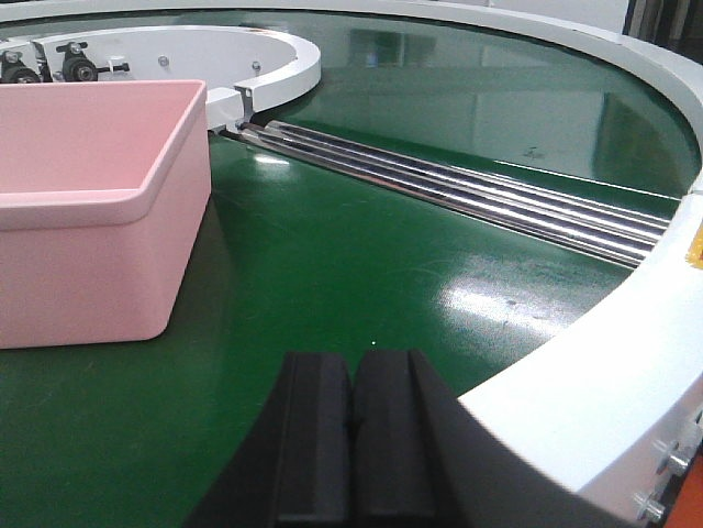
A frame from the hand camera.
Input: Estimate depth: the pink bin at (93, 204). Reply in plain English.
Output: Somewhere near 28.1cm.
Input: Kindly provide the distance between the point at (32, 164) and the point at (134, 103). Reply in plain English.
Output: It comes to 11.2cm.
Input: Give an estimate of the distance between the point at (603, 177) and the pink bin at (93, 204). Reply in plain English.
Output: Around 47.3cm.
Input: Can you see whether the point at (462, 333) or the point at (549, 252) is farther from the camera? Reply in plain English.
Output: I think the point at (549, 252).
Input: How much further away from here is the point at (603, 177) than the point at (134, 103)? Reply in plain English.
Output: Around 7.3cm, I think.
